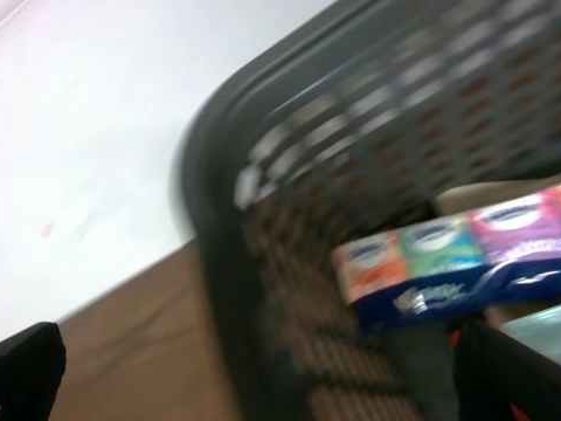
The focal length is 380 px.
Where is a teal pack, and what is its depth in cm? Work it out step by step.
Pixel: (438, 243)
Edge pixels: (434, 219), (447, 272)
Span in pixels = √((447 − 434)² + (272 − 219)²) = 55 px
Physical span ≈ 4.1 cm
Depth = focal length × physical span / span in pixels = 380 × 4.1 / 55 = 28.3 cm
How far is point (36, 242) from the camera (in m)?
0.494
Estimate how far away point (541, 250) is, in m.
0.257
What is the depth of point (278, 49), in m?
0.230
